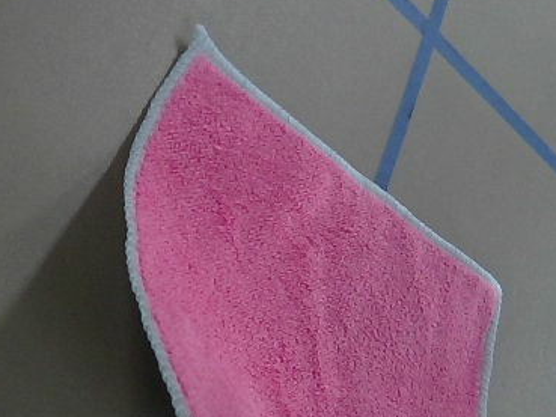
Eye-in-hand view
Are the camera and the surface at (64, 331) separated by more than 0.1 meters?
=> Yes
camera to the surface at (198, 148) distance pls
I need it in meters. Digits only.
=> 0.285
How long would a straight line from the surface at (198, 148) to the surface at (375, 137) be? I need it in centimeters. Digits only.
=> 10.9
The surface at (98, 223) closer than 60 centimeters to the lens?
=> Yes
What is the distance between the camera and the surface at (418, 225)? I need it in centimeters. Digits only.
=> 37.1
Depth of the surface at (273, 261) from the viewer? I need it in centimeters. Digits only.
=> 30.2
